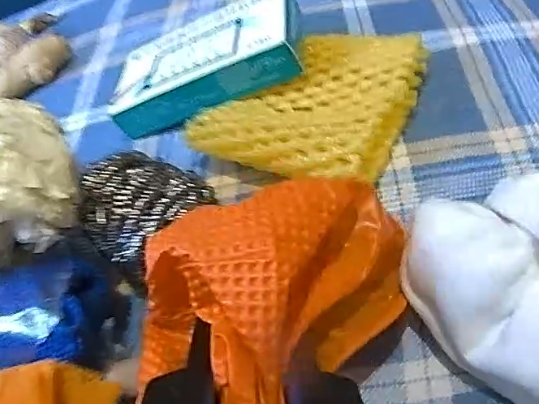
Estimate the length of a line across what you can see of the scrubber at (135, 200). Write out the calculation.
Actual size ≈ 3.6 cm
Edge pixels: (94, 243), (171, 164)
Size in pixels = √((171 - 94)² + (243 - 164)²) = 110 px
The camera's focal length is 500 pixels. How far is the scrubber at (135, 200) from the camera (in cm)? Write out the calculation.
Distance from the camera = focal length × actual size / size in pixels = 500 × 3.6 / 110 = 16.4 cm
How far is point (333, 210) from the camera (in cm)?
12.0
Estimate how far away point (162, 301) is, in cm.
12.2
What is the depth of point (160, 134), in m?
0.23
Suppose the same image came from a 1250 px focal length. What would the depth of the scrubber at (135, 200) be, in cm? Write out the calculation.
Distance from the camera = focal length × actual size / size in pixels = 1250 × 3.6 / 110 = 40.9 cm
